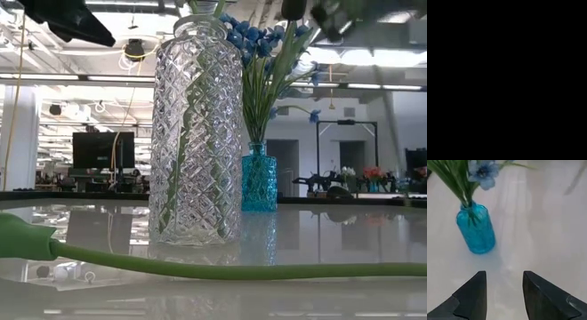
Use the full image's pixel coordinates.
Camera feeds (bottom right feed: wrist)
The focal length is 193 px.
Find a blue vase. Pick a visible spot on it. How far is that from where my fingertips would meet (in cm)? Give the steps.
Where the fingertips would meet: at (504, 280), depth ≈ 11.0 cm
Blue vase: at (476, 229), depth ≈ 36.4 cm
Ahead = object depth − fingertip depth = 36.4 − 11.0 = 25.4 cm
Right of the fingertips ≈ -3.0 cm
Down from the fingertips ≈ -5.2 cm
Total distance = √(ahead² + right² + down²) = √(25.4² + (-3.0)² + (-5.2)²) = 26.1 cm
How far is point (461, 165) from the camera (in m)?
0.241
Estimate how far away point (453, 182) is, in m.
0.294
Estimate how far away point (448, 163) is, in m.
0.255
